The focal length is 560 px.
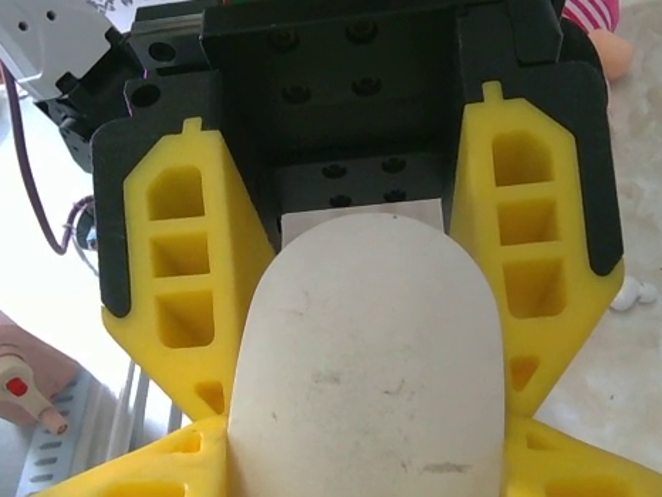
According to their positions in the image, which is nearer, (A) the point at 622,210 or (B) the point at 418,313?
(B) the point at 418,313

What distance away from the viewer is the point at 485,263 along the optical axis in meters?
0.10

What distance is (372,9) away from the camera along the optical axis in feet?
0.37

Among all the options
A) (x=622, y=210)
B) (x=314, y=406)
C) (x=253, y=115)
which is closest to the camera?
(x=314, y=406)

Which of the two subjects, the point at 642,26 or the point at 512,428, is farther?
the point at 642,26

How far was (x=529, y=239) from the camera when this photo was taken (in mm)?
104

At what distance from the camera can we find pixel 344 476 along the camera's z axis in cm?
7.5

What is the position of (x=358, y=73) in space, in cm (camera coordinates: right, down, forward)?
(0.6, -3.9, 12.4)

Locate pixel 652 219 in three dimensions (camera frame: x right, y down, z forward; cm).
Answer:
(20.5, -1.9, 34.9)

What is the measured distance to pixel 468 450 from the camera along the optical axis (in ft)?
0.25

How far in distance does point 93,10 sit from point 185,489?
372 mm

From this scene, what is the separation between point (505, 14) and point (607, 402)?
10.08 inches

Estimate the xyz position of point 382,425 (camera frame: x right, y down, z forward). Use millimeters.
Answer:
(7, 24, 77)

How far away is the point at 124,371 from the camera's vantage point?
40.5 cm

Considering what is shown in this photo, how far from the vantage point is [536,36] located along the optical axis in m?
0.11

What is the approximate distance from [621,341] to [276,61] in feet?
0.91

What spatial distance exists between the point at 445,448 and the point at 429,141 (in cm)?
8.6

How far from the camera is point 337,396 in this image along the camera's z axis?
79 millimetres

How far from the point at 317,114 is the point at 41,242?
0.48 metres

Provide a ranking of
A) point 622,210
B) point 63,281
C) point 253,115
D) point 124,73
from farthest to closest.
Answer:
point 63,281, point 124,73, point 622,210, point 253,115

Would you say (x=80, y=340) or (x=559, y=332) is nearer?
(x=559, y=332)

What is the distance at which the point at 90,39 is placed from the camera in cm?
36.4

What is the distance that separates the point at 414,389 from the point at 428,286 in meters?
0.02
